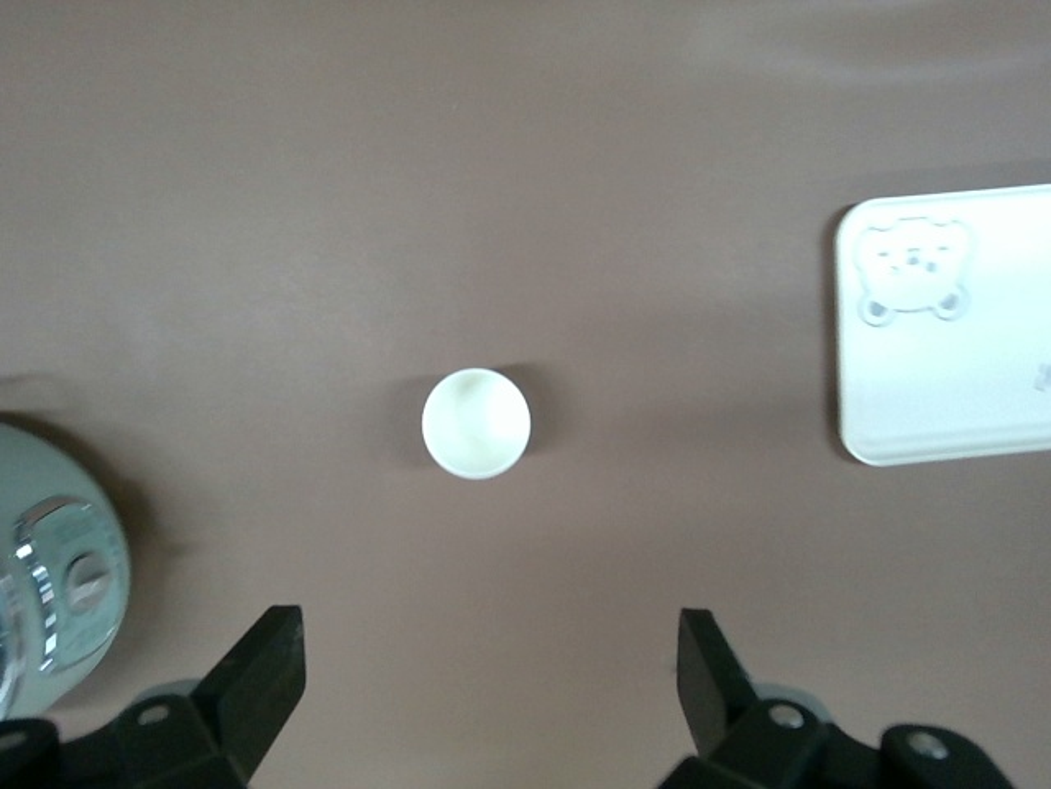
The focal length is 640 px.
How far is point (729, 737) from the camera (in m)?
0.101
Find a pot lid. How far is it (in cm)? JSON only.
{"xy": [51, 582], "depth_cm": 42.6}
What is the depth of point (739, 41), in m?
0.502
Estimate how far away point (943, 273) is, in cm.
52.9
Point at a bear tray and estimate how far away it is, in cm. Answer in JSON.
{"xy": [953, 329], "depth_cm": 53.5}
